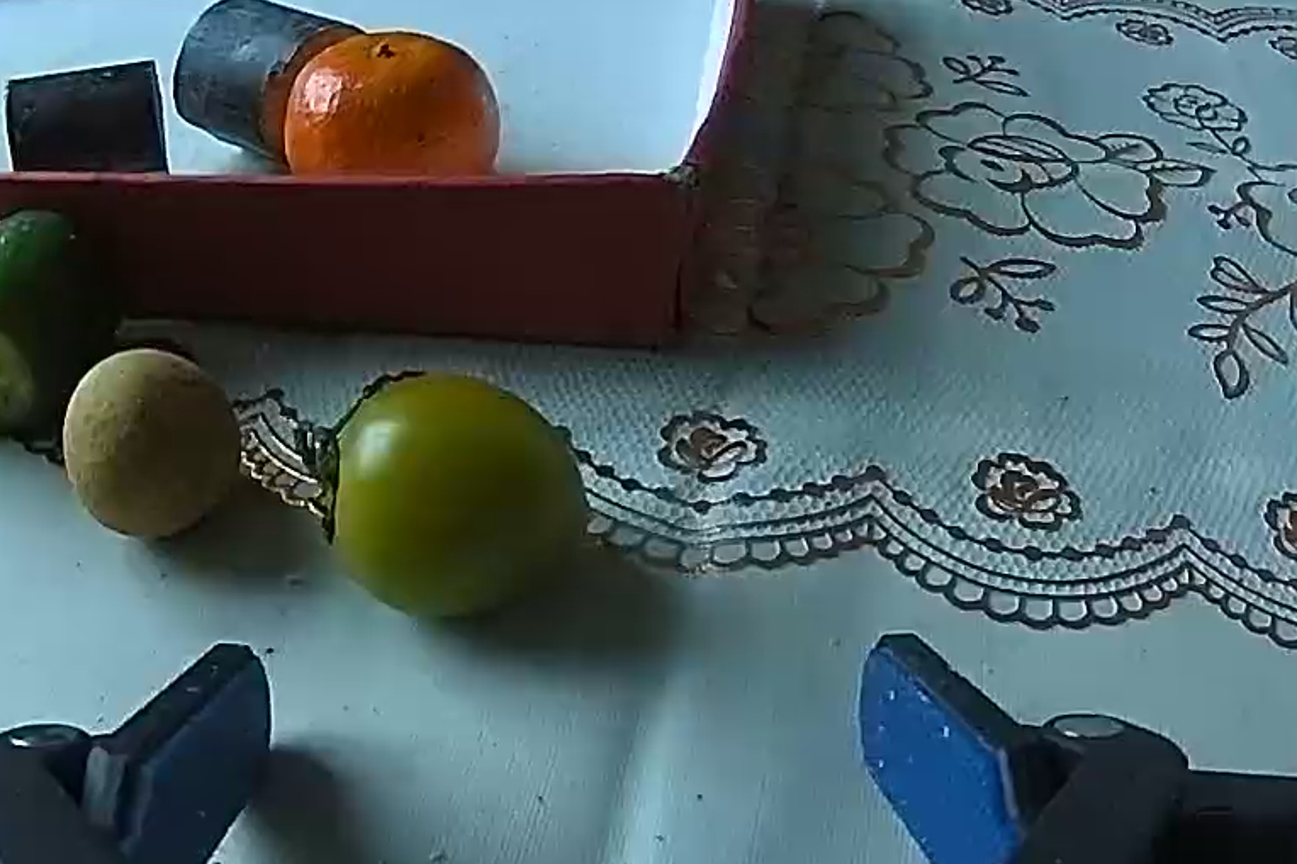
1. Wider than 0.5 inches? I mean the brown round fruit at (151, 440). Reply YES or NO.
YES
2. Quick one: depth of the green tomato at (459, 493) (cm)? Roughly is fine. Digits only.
16
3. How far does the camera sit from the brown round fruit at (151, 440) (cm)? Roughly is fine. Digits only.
18
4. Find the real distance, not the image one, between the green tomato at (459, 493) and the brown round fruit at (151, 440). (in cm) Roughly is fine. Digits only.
5
